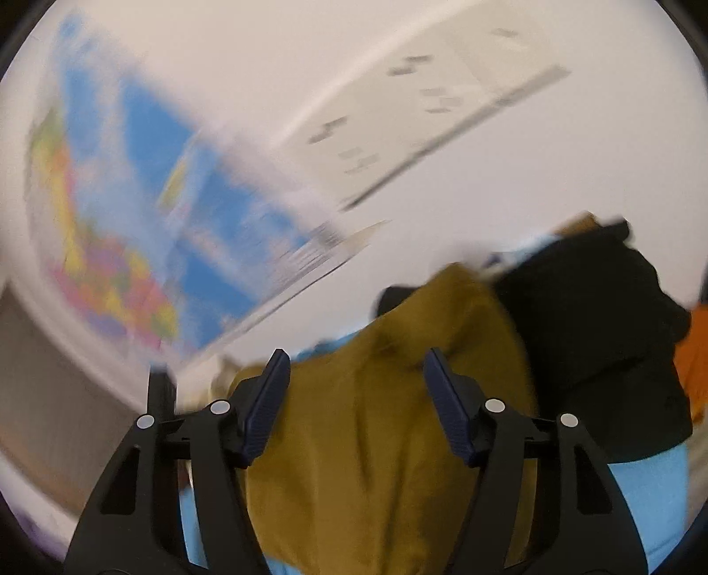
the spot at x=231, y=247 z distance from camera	0.28 meters
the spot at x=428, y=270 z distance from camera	0.27 meters
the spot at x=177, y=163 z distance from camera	0.21 meters
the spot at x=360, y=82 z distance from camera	0.16 meters
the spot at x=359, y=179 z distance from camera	0.22 meters
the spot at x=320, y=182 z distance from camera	0.23 meters
